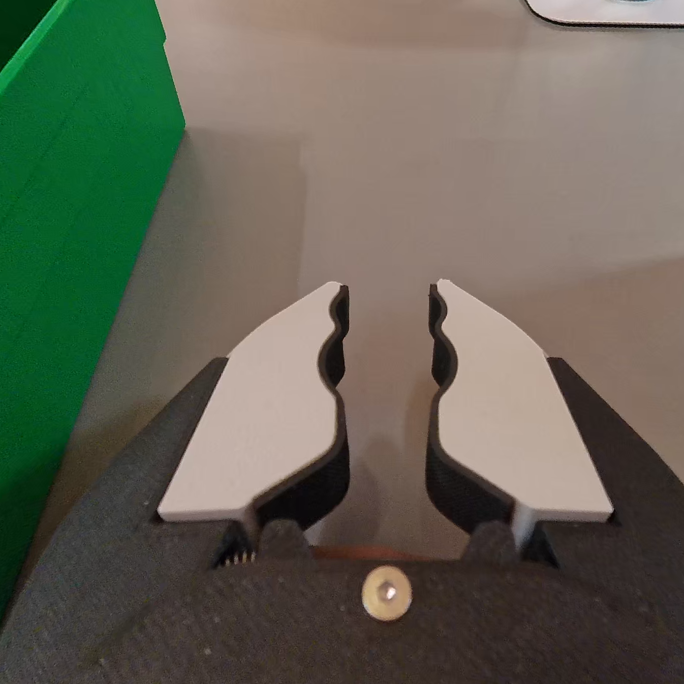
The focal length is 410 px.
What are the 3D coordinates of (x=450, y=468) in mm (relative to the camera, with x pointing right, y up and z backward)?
(19, -21, -70)

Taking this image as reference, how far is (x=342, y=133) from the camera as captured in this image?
26.7 centimetres

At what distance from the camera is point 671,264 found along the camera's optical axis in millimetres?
209

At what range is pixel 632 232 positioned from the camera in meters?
0.22

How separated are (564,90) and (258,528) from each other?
0.36 m

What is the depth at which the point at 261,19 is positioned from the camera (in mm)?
334

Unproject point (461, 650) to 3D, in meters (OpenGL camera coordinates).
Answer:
(0.014, -0.034, -0.046)

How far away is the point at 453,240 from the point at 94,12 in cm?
18.3

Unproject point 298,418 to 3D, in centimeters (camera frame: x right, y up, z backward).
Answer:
(-0.7, -1.4, -8.1)

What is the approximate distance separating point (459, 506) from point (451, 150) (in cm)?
24.9

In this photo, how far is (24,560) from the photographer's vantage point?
0.16m

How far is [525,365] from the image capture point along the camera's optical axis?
0.09 metres

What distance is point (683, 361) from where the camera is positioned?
7.23 inches

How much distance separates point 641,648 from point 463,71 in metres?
0.36

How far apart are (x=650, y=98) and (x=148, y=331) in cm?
38.8

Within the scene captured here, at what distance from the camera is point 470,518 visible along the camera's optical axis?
0.07 metres

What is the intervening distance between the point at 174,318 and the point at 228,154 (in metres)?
0.12

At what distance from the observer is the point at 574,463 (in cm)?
6.7
